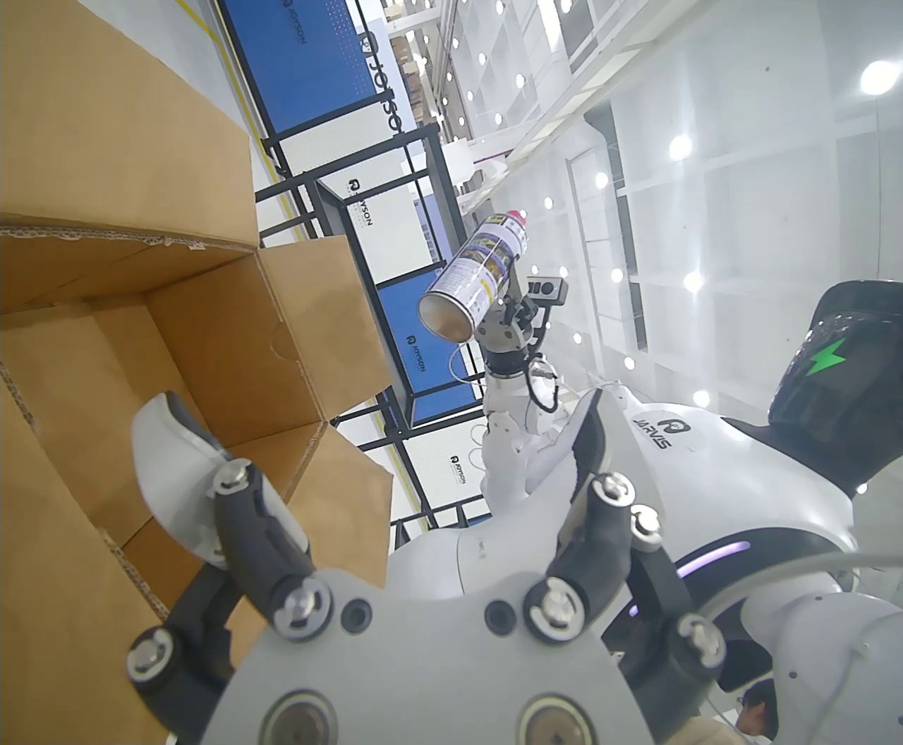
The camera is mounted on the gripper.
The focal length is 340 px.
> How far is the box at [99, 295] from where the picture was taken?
13.0in
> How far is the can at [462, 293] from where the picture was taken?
13.3in
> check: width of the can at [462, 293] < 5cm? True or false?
false
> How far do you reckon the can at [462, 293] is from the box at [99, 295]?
14.9in
